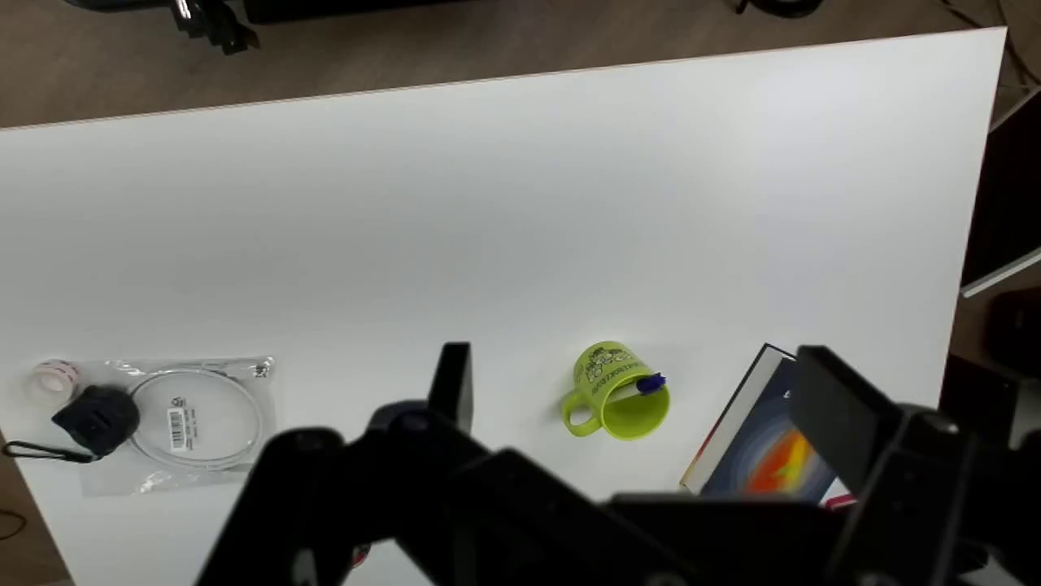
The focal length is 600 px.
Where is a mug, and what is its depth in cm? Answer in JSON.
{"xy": [608, 367], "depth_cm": 69.4}
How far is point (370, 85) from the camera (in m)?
1.294
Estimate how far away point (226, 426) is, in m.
0.658
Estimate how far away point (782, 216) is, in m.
0.758
